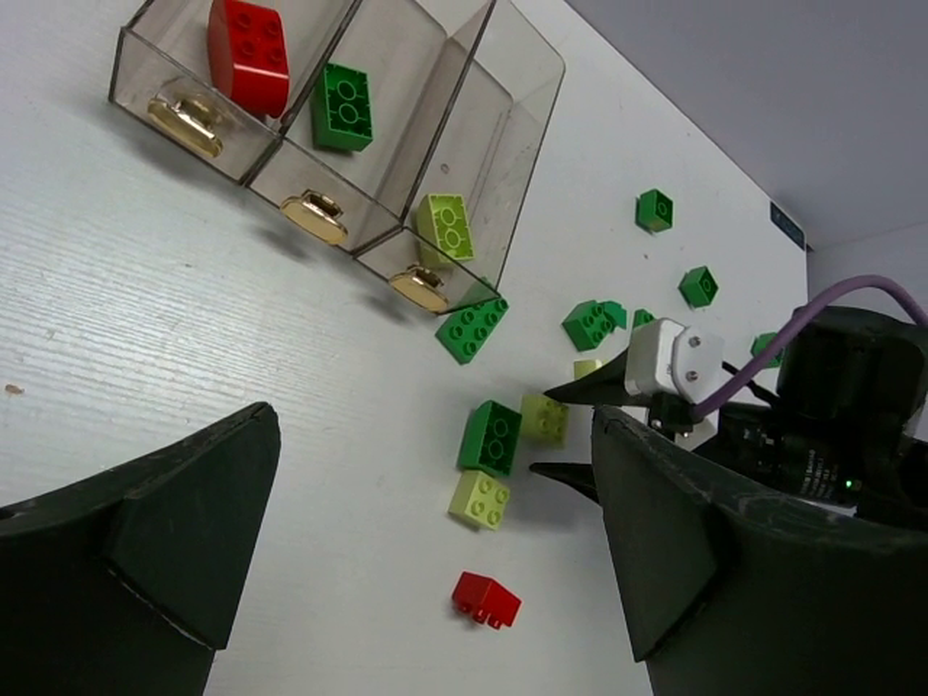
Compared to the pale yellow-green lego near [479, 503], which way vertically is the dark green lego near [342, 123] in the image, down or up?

up

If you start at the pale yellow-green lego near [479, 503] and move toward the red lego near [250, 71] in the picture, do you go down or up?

up

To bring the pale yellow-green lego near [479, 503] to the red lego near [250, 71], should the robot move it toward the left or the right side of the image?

left

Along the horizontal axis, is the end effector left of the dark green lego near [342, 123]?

no

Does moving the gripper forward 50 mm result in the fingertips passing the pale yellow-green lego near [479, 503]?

no

